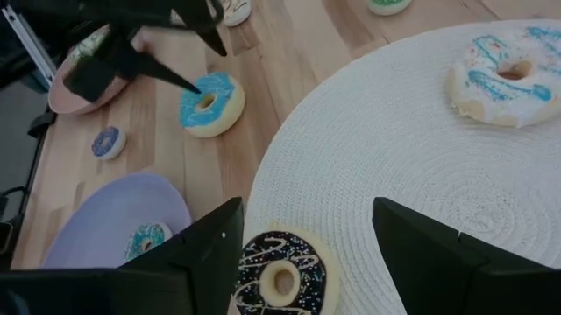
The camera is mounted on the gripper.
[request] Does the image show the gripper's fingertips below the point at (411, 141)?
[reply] Yes.
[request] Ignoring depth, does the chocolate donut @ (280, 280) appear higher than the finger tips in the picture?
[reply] No.
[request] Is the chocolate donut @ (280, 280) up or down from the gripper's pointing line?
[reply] Shift down.
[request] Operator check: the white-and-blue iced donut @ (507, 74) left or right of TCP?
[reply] Right.
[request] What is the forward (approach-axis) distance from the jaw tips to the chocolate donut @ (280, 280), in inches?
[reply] About 2.9 in along the axis.
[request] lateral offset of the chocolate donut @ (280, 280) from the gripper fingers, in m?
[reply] For the chocolate donut @ (280, 280): 0.012 m left.
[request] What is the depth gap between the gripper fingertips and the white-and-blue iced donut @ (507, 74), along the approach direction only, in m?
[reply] Estimated 0.135 m.
